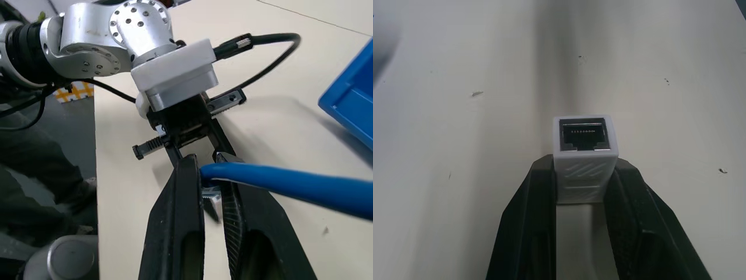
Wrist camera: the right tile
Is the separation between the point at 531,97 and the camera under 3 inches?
Nope

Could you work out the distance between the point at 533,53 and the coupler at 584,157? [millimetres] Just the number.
97

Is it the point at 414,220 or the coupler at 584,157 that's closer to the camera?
coupler at 584,157

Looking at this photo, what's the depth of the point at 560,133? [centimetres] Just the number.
7.7

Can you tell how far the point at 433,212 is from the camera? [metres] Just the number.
0.097

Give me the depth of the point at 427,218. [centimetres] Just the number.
9.6

